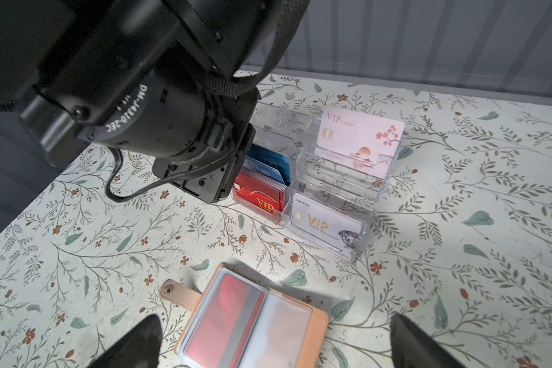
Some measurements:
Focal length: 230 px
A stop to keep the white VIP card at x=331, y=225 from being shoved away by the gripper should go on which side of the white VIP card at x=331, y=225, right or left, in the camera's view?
right
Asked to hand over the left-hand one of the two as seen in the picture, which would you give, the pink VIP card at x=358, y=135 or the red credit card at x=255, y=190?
the red credit card
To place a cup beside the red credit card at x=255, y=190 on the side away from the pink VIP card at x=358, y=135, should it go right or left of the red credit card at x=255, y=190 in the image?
left
